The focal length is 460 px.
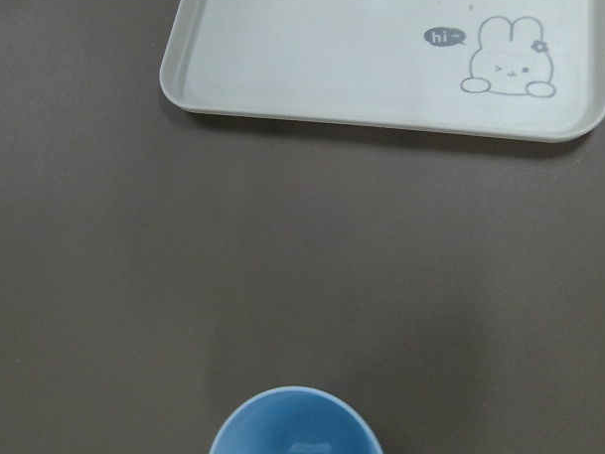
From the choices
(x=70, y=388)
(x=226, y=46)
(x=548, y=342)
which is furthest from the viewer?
(x=226, y=46)

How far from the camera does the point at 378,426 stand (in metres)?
0.264

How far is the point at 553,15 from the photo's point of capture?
31.5cm

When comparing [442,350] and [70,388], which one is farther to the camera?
[70,388]

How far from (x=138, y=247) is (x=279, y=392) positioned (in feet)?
0.551

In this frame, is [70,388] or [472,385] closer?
[472,385]

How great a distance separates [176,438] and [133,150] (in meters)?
0.201

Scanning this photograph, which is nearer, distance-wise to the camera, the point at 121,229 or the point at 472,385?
the point at 472,385

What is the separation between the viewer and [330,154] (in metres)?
0.315

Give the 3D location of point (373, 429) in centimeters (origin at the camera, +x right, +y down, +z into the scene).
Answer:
(4.0, 11.6, 26.4)

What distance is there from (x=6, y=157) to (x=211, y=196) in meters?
0.175

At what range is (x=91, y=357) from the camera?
302mm

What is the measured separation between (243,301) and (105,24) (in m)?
0.264

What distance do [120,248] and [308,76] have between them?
181 mm

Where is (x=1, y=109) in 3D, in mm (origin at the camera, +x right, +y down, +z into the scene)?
(-245, -96, 371)

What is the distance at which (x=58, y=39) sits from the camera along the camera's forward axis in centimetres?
38.2

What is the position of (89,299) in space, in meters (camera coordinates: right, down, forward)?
(-0.145, 0.049, 0.313)

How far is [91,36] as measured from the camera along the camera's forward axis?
1.239 feet

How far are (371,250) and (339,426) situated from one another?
10.5 cm

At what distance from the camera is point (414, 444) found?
25.8 cm

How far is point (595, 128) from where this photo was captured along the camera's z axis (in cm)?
29.1

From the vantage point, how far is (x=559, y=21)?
31.3cm

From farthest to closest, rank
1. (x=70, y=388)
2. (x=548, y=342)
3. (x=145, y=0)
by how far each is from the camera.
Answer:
1. (x=145, y=0)
2. (x=70, y=388)
3. (x=548, y=342)
